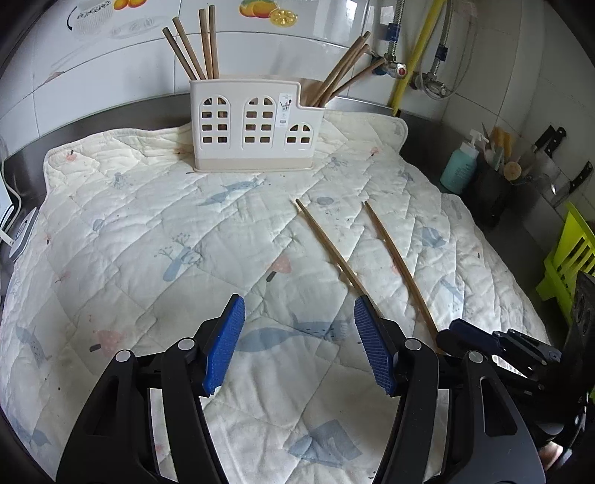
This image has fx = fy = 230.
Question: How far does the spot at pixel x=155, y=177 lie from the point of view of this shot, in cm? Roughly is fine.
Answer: 29 cm or so.

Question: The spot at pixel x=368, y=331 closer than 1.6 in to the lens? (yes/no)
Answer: No

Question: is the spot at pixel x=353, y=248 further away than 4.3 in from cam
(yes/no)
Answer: Yes

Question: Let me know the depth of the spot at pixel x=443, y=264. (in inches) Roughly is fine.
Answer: Looks like 10 in.

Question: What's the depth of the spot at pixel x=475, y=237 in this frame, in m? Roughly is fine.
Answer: 0.31 m from the camera.

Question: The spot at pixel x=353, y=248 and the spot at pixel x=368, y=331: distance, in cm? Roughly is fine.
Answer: That's roughly 16 cm.

